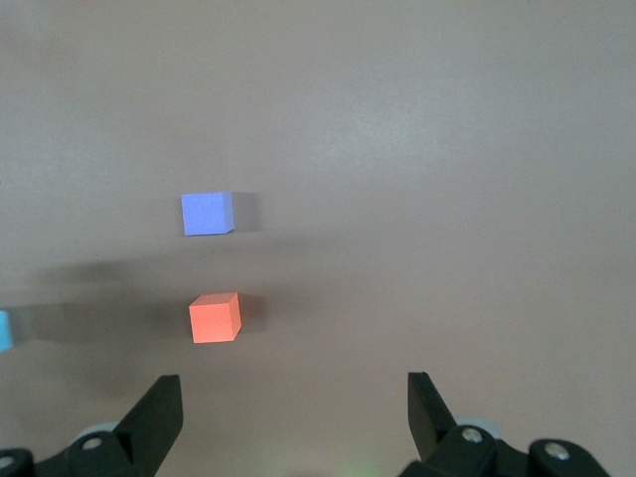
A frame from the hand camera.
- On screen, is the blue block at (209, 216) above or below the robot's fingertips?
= above
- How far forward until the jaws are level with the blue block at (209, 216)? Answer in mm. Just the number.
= 404
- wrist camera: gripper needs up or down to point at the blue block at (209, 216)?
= up
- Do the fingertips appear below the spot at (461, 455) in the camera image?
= no
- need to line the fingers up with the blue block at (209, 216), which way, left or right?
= left
